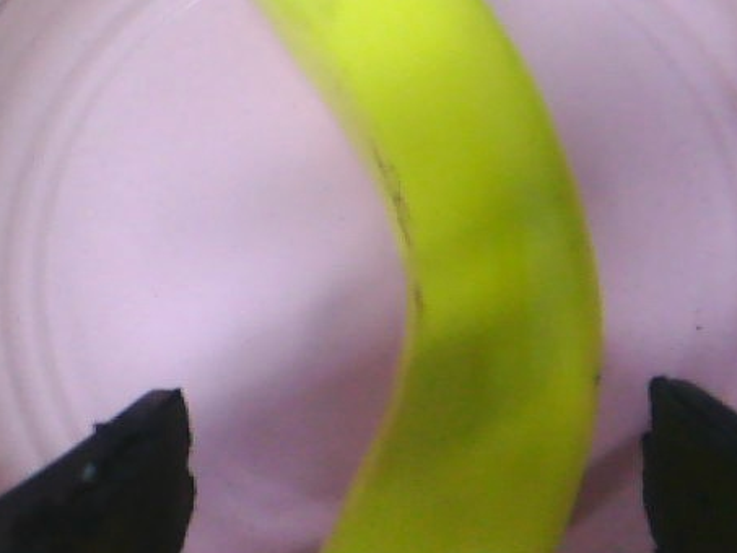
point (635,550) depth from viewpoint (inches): 6
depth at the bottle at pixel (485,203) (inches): No bottle in this image
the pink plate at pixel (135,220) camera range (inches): 7
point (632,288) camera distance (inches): 7
